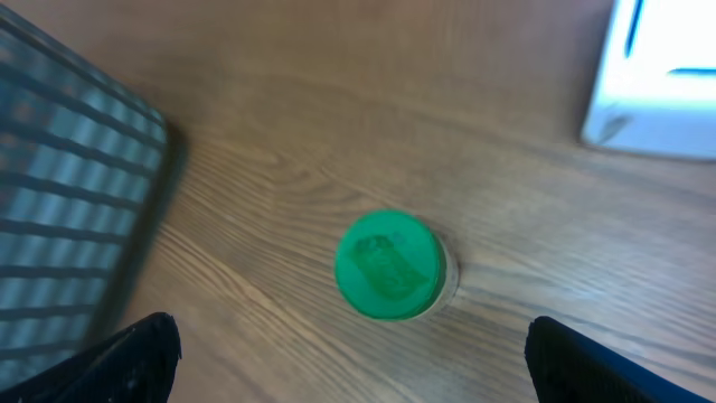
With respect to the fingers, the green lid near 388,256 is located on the right.
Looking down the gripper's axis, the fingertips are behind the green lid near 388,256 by one hundred ten millimetres.
